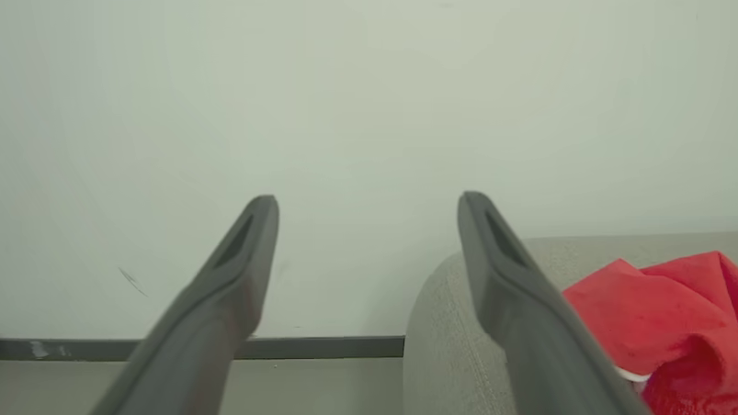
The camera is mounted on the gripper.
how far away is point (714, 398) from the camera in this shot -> approximately 23.4 cm
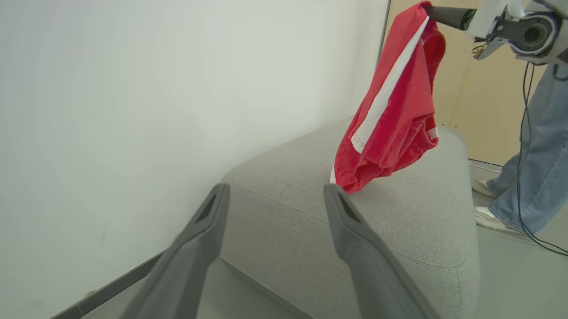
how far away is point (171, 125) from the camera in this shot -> approximately 64.3 cm
